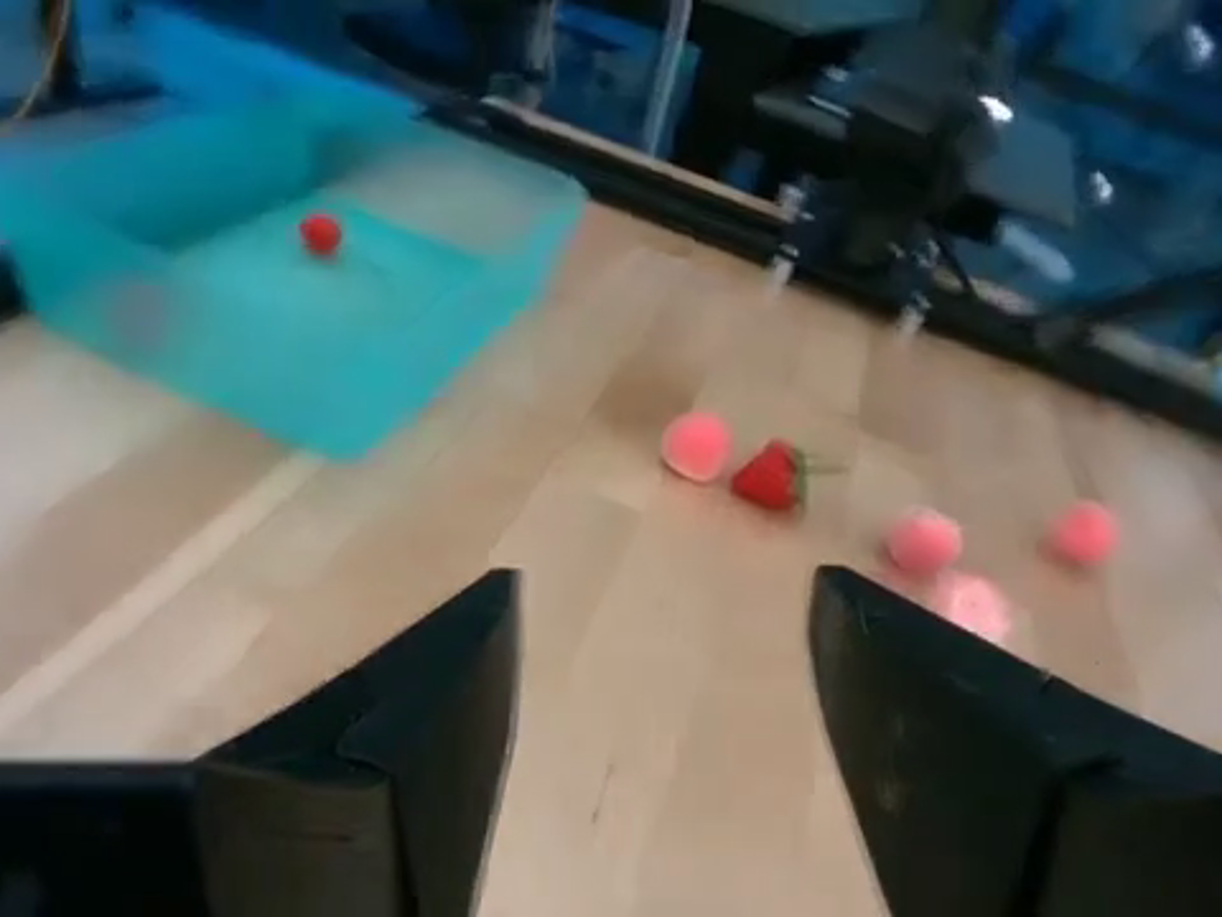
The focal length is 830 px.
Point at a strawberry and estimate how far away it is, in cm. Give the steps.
Position in the image: (770, 480)
Endpoints: (734, 475), (805, 475)
Size in the image = 805 - 734 = 71 px
Physical size ≈ 3.4 cm
Distance from the camera = focal length * physical size / size in the image = 830 * 3.4 / 71 = 39.7 cm
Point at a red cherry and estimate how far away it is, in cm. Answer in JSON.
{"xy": [319, 230], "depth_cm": 46.3}
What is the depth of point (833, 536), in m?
0.40
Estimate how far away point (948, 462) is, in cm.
48.6
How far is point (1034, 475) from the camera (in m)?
0.50
